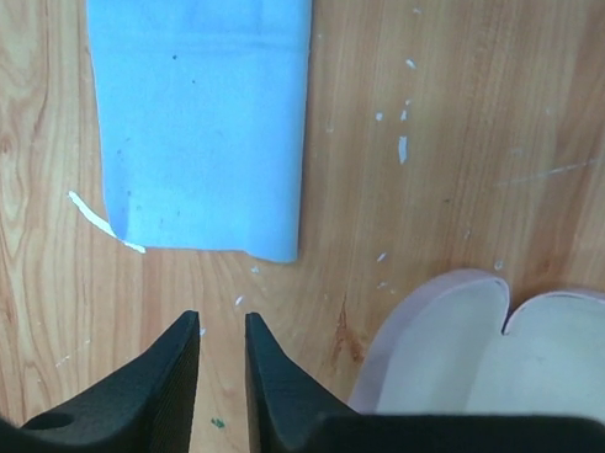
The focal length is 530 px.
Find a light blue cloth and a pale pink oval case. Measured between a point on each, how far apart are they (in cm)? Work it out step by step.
Light blue cloth: at (197, 25), depth: about 16.4 cm
Pale pink oval case: at (589, 357), depth: about 18.1 cm
Difference across the image: about 17.1 cm
Depth difference = 18.1 - 16.4 = 1.7 cm
Straight-line distance = sqrt(difference across the image^2 + depth difference^2) = sqrt(17.1^2 + 1.7^2) = 17.2 cm
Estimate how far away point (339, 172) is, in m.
0.178
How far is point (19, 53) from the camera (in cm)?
17.4
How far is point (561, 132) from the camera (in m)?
0.165
